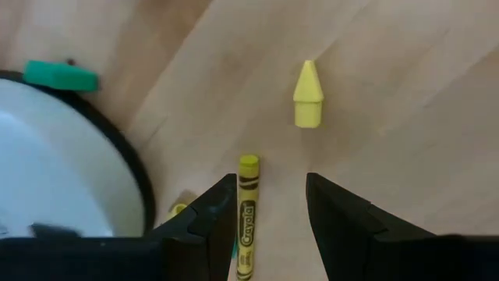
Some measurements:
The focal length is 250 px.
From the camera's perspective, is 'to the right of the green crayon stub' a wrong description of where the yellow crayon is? no
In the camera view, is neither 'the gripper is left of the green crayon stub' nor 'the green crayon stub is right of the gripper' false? no
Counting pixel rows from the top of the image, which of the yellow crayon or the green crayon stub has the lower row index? the green crayon stub
